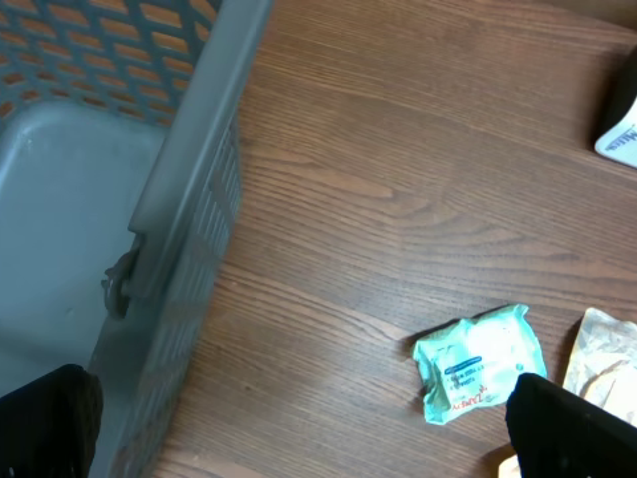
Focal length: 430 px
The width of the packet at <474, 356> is 0.08 metres.
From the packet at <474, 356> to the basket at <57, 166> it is 0.41 metres.
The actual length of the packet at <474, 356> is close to 0.11 metres.
